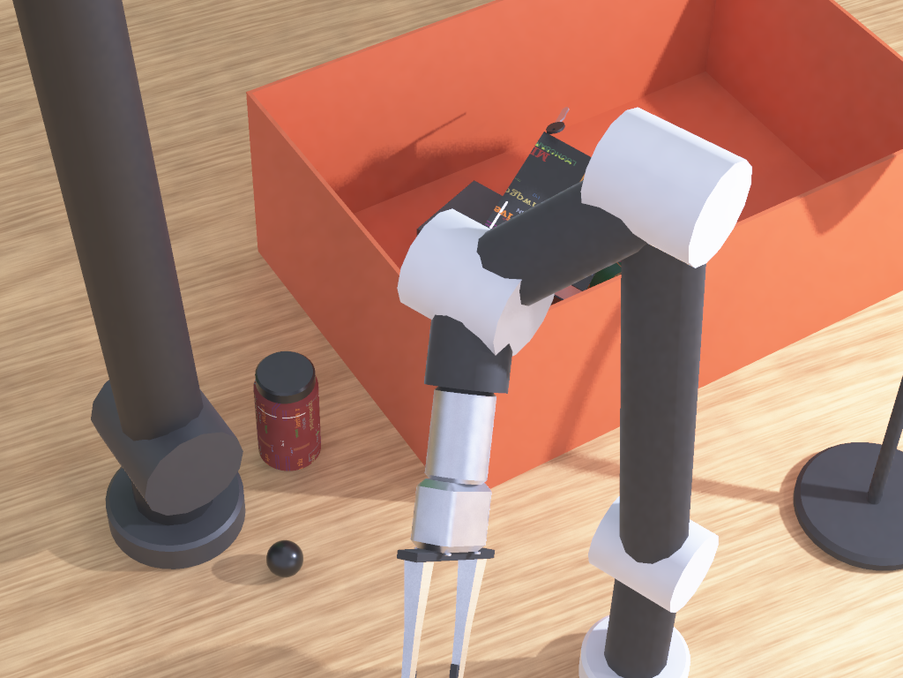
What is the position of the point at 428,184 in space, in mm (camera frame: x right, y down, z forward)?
(-26, -171, 2110)

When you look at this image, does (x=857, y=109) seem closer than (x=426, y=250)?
No

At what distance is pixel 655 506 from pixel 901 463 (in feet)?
1.590

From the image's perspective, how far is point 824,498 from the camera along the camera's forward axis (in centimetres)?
180.3

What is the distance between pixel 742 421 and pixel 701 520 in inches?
5.28

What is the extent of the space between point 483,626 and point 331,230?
0.403 meters

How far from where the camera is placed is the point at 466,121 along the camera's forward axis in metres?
2.079

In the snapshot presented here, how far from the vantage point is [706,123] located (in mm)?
2191

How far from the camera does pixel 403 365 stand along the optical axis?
1787mm

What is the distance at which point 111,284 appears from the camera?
1.501m

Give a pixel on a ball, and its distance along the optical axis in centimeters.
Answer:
(285, 559), 172.6 centimeters

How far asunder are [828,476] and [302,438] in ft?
1.652

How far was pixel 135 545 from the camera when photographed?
1734 millimetres

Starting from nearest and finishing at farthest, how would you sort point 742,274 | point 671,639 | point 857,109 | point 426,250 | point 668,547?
point 426,250, point 668,547, point 671,639, point 742,274, point 857,109

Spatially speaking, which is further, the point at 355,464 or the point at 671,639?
the point at 355,464

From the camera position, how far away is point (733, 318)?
1865 mm

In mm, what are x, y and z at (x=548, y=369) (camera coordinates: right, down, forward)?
(89, 28, 1745)

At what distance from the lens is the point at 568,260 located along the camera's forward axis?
3.940 ft
